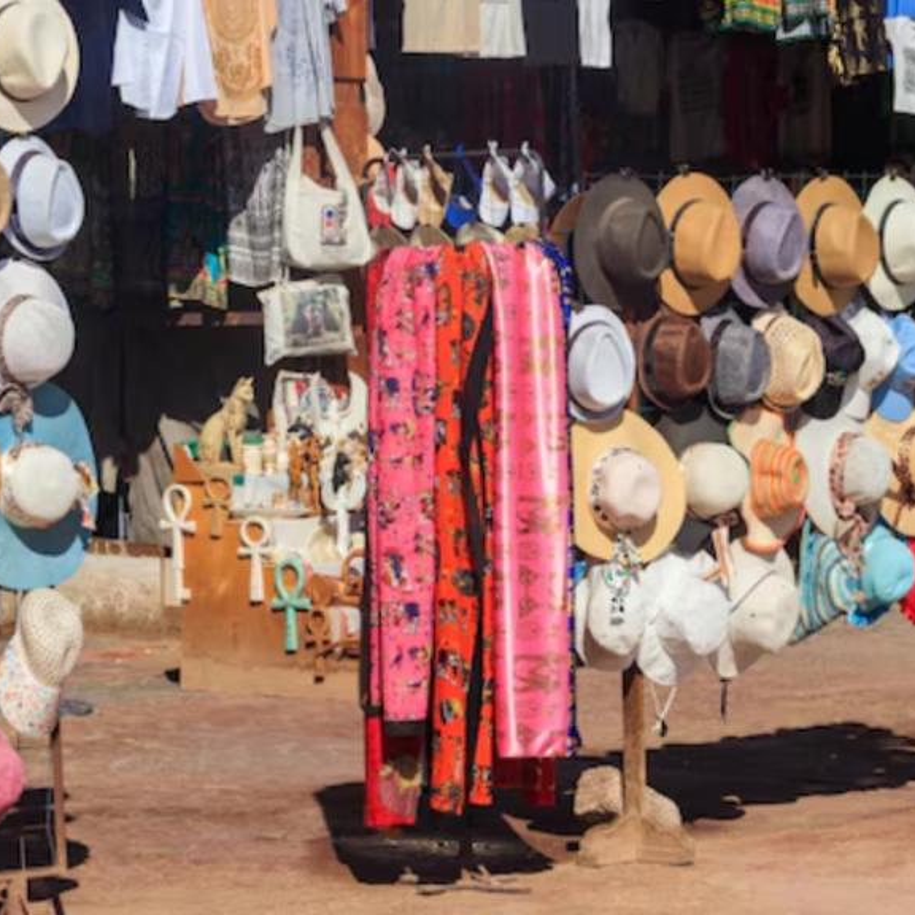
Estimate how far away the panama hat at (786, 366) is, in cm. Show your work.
Edge pixels: (780, 309), (793, 409)
True size ≈ 35.2 cm
Size in pixels = √((793 - 780)² + (409 - 309)²) = 101 px
Focal length ≈ 2600 px
Depth = focal length · true size / size in pixels = 2600 · 35.2 / 101 = 906.1 cm
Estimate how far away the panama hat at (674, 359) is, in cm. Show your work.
Edge pixels: (672, 312), (672, 407)
True size ≈ 32.2 cm
Size in pixels = 407 - 312 = 95 px
Depth = focal length · true size / size in pixels = 2600 · 32.2 / 95 = 881.3 cm
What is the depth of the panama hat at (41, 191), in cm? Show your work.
Edge pixels: (37, 136), (47, 261)
True size ≈ 38.8 cm
Size in pixels = √((47 - 37)² + (261 - 136)²) = 125 px
Depth = focal length · true size / size in pixels = 2600 · 38.8 / 125 = 807.0 cm
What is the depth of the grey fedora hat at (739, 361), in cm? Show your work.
Edge pixels: (727, 306), (737, 413)
True size ≈ 36.6 cm
Size in pixels = √((737 - 727)² + (413 - 306)²) = 107 px
Depth = focal length · true size / size in pixels = 2600 · 36.6 / 107 = 889.3 cm
